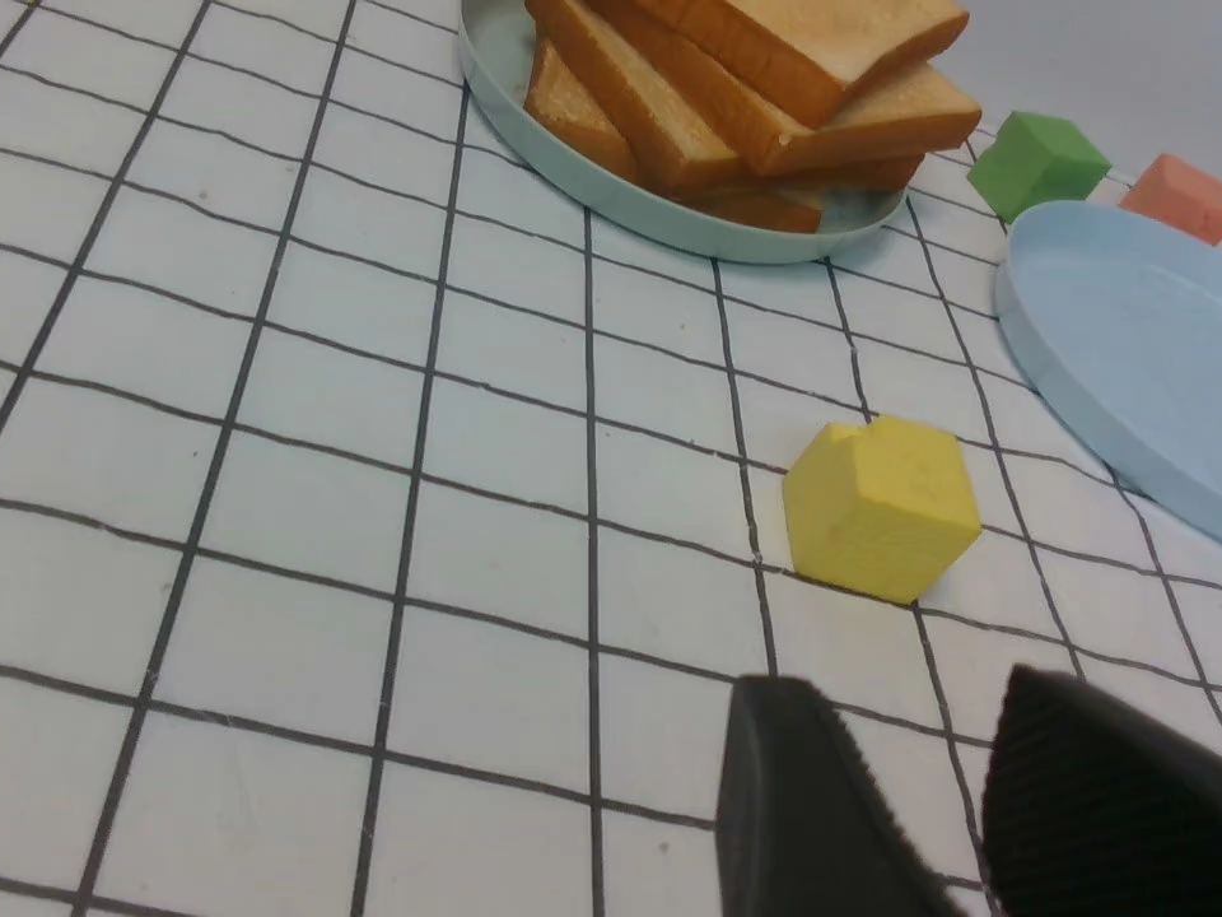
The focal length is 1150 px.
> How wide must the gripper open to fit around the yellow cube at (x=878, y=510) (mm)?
The yellow cube at (x=878, y=510) is approximately 53 millimeters in width.
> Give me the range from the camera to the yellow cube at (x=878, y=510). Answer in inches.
The yellow cube at (x=878, y=510) sits 11.3 inches from the camera.
